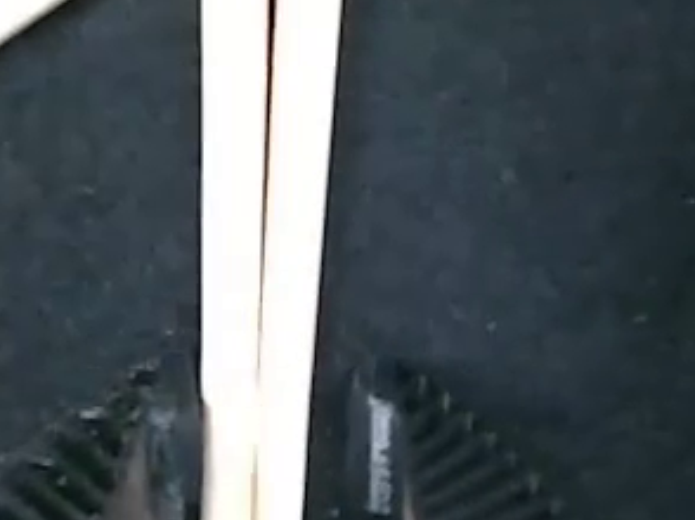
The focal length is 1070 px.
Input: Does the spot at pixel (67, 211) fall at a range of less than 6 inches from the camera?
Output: Yep.
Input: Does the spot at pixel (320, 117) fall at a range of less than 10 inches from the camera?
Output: Yep.
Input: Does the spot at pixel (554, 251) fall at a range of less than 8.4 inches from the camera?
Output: Yep.
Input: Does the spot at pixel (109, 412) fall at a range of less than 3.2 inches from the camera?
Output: Nope.
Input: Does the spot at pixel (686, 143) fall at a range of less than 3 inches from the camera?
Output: Nope.
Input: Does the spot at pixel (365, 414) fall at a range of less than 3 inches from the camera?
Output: Nope.
